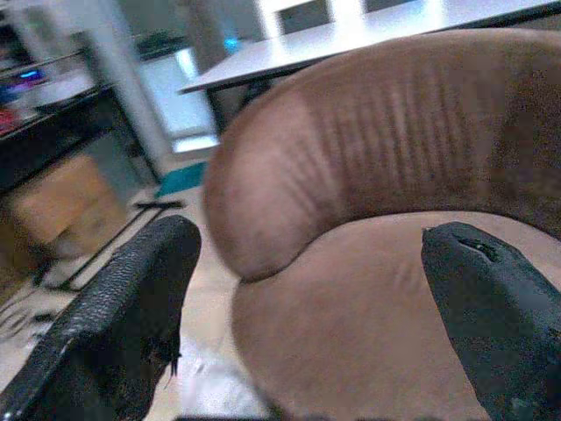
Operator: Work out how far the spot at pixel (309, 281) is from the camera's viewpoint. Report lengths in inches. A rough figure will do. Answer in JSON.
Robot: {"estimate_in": 29}
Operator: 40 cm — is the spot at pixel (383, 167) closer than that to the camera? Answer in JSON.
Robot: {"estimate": false}
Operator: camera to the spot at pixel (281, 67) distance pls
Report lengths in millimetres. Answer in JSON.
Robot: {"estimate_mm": 984}
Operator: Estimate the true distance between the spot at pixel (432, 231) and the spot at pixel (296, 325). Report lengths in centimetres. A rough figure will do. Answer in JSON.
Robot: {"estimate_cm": 58}
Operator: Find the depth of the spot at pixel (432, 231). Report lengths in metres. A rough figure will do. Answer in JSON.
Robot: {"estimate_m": 0.10}
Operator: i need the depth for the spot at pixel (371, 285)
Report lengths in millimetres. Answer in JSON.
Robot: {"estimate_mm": 658}
